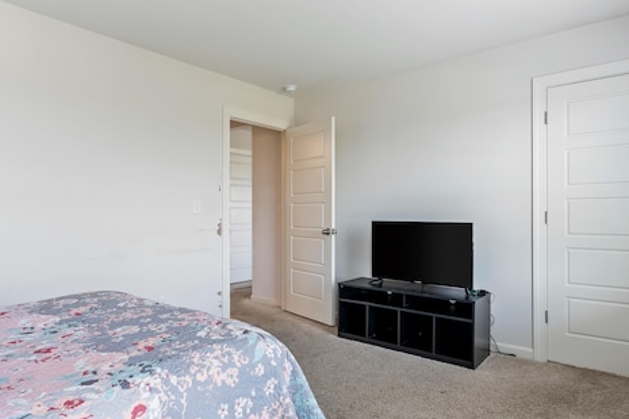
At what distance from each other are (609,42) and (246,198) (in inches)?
200

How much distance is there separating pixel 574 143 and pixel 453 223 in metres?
1.00

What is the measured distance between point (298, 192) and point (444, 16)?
221 centimetres

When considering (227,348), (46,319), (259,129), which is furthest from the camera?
(259,129)

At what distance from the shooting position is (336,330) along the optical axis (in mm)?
3781

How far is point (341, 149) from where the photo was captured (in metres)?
4.13

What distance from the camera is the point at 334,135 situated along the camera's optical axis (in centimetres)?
407

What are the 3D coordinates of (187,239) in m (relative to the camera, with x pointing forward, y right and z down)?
(3.51, -1.09, 0.26)

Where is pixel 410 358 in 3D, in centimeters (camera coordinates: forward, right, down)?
(304, 73, 114)

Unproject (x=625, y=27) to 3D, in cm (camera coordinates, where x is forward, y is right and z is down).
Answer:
(261, 207, -121)

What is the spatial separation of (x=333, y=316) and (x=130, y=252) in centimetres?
191

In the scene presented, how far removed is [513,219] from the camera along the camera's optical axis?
3.06 meters

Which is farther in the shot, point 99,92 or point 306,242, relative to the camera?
point 306,242

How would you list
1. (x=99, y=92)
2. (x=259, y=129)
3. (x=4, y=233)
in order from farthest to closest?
(x=259, y=129)
(x=99, y=92)
(x=4, y=233)

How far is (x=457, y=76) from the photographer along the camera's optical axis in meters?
3.33

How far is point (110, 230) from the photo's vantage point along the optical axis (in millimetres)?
3027

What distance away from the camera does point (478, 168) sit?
3.23 m

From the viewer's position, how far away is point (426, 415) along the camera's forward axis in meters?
2.17

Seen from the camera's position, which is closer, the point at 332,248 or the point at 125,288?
the point at 125,288

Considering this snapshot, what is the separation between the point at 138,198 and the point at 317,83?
2047 millimetres

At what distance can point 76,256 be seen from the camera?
284cm

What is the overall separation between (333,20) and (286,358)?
2243 mm
